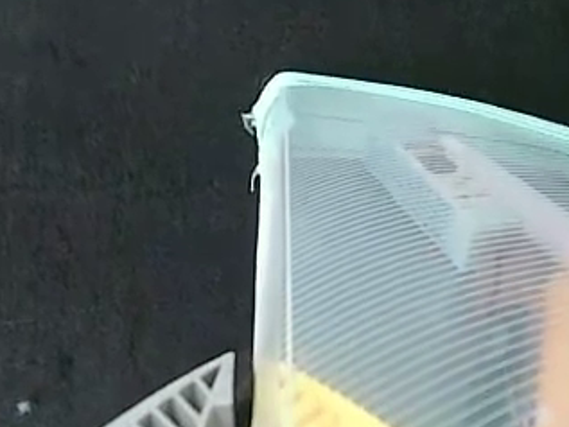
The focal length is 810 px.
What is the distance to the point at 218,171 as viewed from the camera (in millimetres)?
200

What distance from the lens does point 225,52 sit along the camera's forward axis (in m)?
0.197

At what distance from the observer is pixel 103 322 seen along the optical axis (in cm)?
20.4

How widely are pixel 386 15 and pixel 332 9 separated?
0.042 feet

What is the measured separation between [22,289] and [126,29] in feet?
0.227

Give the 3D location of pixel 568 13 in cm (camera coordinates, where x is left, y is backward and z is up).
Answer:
(-6.7, -19.4, 4.7)

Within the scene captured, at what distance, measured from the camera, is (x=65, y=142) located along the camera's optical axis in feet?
0.657

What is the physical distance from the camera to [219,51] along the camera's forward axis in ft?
0.646

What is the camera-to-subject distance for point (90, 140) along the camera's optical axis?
20.0 cm

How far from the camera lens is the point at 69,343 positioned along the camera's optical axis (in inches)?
8.07

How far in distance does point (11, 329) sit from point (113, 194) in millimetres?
43

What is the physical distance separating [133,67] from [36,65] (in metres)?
0.023

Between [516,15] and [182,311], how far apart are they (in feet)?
0.352

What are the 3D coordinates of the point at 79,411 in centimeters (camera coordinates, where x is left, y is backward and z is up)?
(5.2, -20.6, -5.1)

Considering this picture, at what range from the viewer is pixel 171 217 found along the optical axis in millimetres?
202

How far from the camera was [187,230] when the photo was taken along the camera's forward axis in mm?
202

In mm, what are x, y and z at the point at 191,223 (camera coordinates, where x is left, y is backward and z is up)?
(23, -201, -2)

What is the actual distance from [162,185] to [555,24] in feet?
0.332
